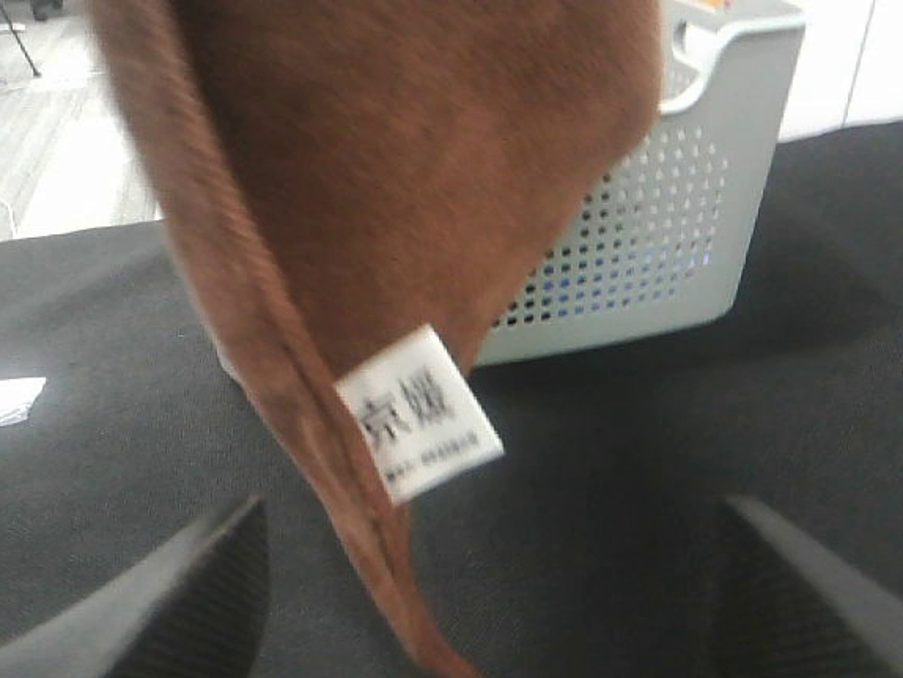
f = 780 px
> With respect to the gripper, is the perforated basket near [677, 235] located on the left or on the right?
right
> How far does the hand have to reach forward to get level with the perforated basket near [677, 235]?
0.31 m
